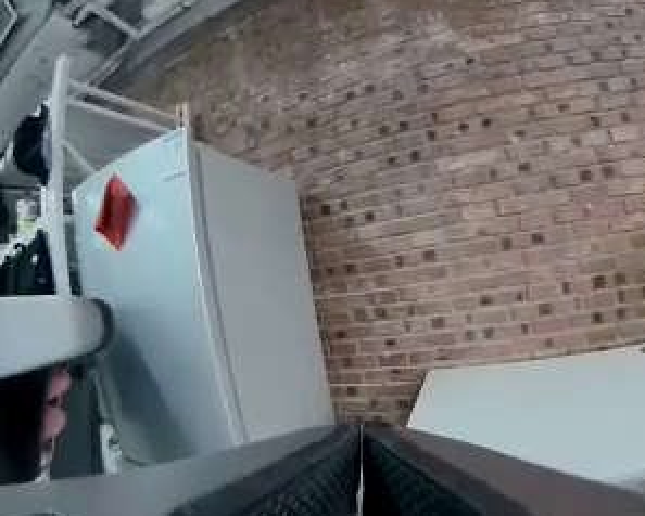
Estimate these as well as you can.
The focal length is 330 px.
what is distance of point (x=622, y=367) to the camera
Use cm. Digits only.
67.9
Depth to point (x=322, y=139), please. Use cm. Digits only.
120.0
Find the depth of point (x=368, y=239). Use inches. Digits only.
45.2
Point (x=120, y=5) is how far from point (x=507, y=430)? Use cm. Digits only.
227.5
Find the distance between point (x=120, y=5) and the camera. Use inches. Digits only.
50.5
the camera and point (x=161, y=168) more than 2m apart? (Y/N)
N
